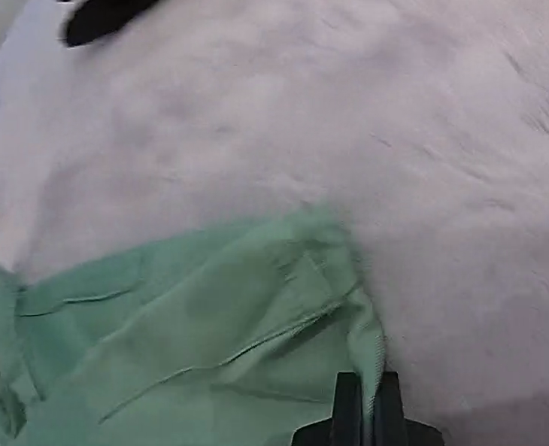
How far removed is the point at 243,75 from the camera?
0.173m

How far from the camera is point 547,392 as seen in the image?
0.073 metres

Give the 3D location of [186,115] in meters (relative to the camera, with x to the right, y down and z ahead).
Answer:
(-0.039, -0.046, 0.192)

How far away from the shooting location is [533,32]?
0.321 feet

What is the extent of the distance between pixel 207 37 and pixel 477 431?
196mm

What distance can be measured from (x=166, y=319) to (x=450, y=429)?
95 mm

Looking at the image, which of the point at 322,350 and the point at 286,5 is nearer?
the point at 322,350

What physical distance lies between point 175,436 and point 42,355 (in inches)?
4.71

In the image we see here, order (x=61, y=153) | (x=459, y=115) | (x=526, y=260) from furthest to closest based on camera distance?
(x=61, y=153) → (x=459, y=115) → (x=526, y=260)

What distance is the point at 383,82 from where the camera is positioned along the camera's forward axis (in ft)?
0.412

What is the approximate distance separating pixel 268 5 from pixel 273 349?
14.0cm

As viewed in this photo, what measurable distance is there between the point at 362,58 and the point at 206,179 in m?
0.070

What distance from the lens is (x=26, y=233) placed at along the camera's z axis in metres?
0.315

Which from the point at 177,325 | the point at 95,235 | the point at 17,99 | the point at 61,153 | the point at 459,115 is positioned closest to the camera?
the point at 459,115

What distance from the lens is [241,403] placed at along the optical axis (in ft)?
0.406

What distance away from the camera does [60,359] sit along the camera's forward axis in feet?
0.654

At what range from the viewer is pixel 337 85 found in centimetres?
13.7

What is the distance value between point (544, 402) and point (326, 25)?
13.5 cm

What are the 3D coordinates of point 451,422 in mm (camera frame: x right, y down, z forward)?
(36, 42, 85)

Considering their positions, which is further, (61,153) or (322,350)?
(61,153)

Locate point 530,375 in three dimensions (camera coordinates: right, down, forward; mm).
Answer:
(49, 29, 76)

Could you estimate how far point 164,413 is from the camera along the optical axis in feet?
0.465

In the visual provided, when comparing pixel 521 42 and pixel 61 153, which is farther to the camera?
pixel 61 153
